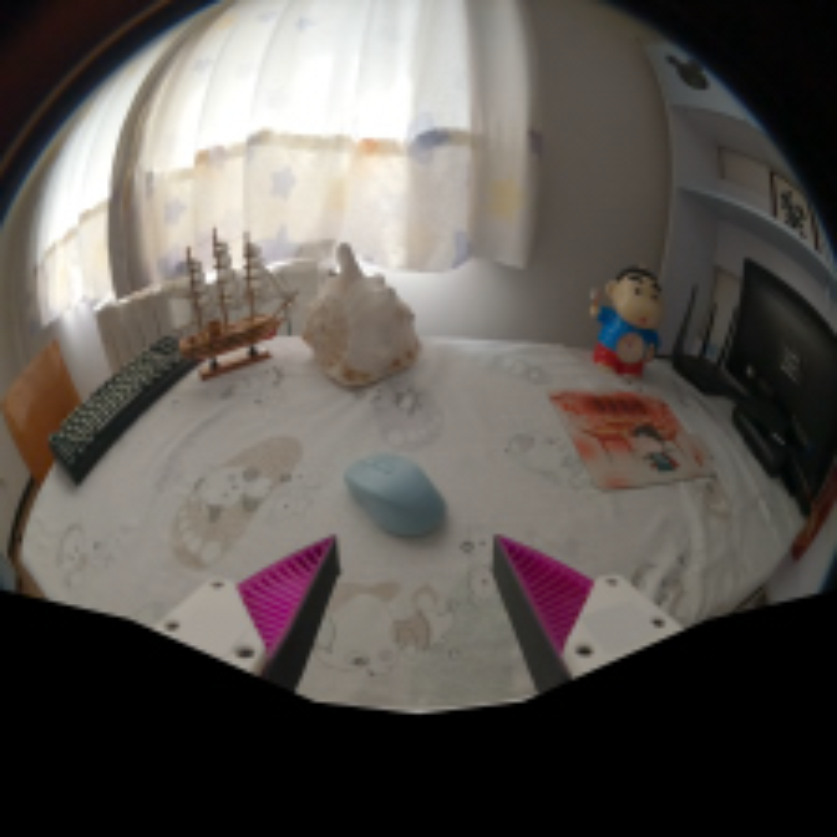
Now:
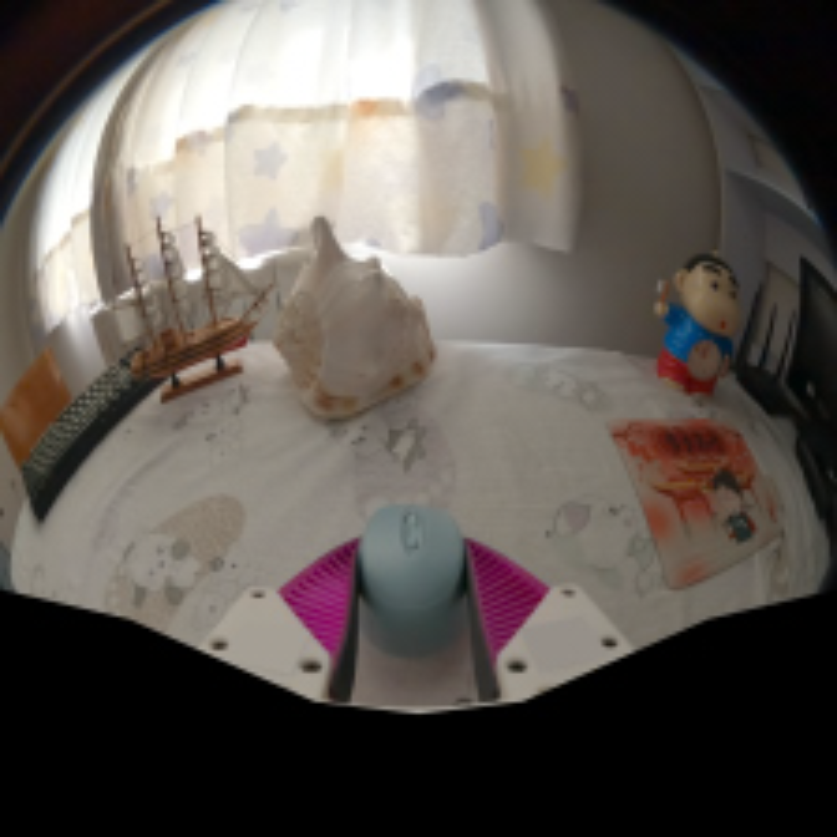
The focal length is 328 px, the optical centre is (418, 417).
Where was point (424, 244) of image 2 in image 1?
[409, 262]
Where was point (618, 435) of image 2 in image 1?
[554, 398]
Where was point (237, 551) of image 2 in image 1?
[301, 467]
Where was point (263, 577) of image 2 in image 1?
[324, 481]
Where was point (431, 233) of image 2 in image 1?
[415, 254]
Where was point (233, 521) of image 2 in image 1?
[294, 450]
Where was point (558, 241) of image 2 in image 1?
[515, 259]
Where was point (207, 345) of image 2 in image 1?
[247, 334]
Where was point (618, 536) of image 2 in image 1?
[554, 454]
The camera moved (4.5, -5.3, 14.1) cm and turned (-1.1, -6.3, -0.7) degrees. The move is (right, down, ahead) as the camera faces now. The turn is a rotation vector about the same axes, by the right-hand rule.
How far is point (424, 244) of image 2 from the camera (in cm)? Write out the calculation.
Same point in image 1: (409, 262)
Lens distortion: too large to triangulate
Estimated depth ≈ 48.6 cm
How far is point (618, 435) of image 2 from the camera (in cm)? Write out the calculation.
Same point in image 1: (554, 398)
Lens distortion: too large to triangulate
Estimated depth ≈ 30.1 cm
